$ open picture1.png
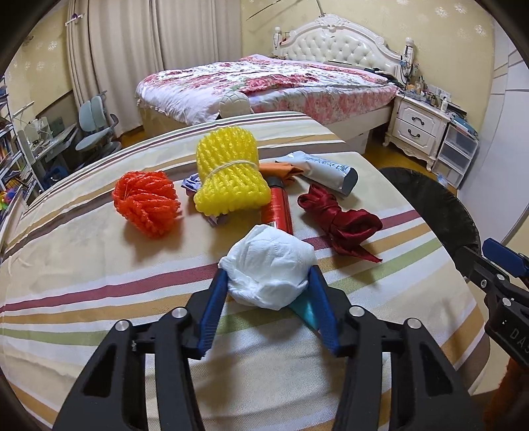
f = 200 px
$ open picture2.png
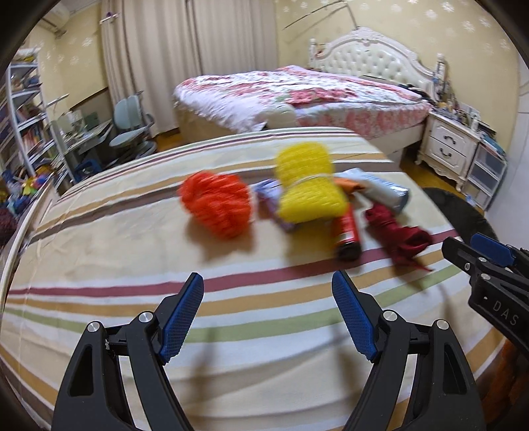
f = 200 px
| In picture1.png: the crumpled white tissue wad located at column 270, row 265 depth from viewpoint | 10.9 cm |
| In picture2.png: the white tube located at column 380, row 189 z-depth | 18.7 cm |
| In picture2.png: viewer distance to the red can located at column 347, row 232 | 14.9 cm |
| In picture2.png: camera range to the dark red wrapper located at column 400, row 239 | 13.7 cm |
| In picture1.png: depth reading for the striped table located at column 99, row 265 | 14.1 cm |
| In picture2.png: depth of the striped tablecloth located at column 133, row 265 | 16.4 cm |
